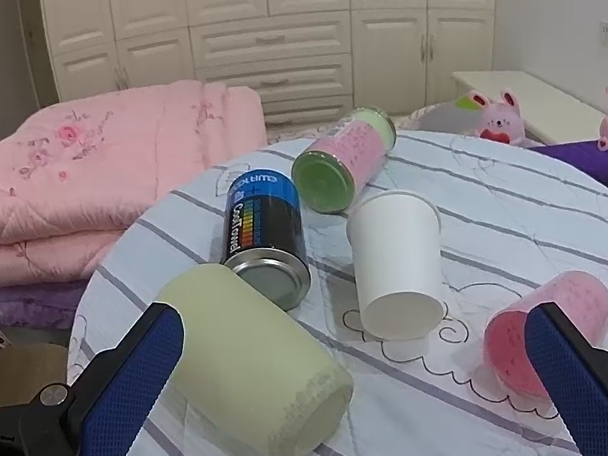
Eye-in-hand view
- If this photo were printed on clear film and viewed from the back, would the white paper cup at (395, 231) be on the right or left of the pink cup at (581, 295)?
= right
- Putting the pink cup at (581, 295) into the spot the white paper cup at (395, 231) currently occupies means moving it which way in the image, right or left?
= left
